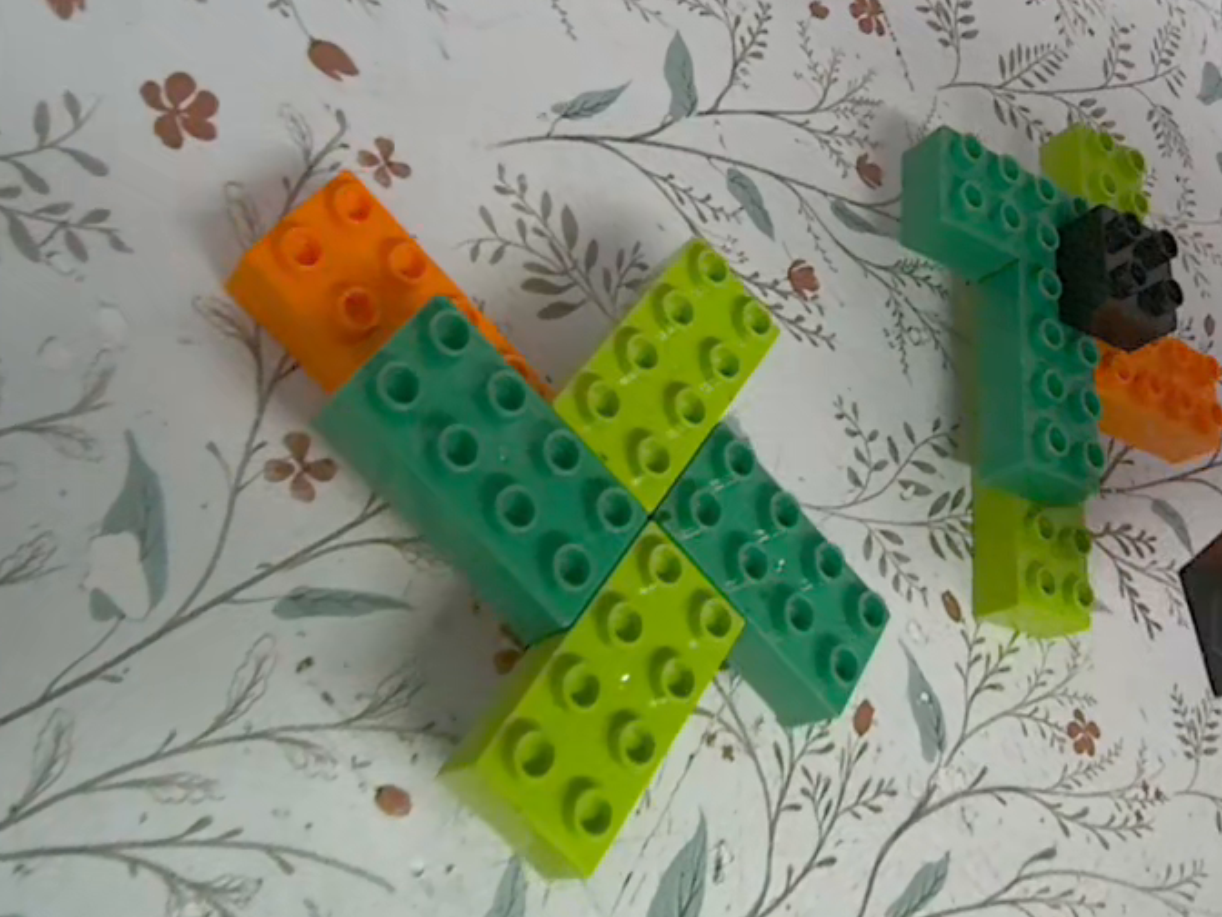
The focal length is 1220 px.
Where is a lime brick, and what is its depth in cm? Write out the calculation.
Position in the image: (590, 719)
Edges: (506, 836), (699, 574)
Size in the image = √((699 - 506)² + (836 - 574)²) = 325 px
Physical size ≈ 6.5 cm
Distance = focal length · physical size / size in the image = 1220 · 6.5 / 325 = 24.4 cm
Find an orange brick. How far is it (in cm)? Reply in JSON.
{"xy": [1159, 386], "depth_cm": 39.9}
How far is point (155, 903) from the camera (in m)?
0.225
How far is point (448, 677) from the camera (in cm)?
27.0
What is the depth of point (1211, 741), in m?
0.421
